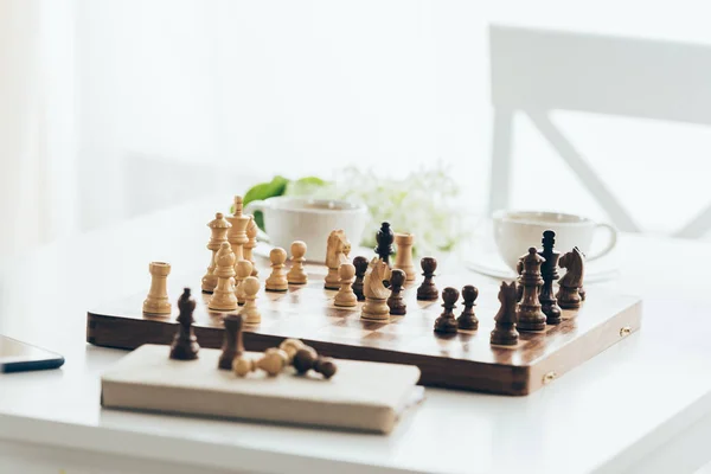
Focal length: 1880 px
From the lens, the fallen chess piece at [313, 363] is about 1.40 m away.
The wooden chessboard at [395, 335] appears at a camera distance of 1.55 m.
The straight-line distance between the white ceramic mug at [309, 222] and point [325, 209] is 0.05 m.
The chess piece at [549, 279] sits 1.63 m from the camera.
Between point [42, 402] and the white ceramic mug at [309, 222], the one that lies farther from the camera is the white ceramic mug at [309, 222].
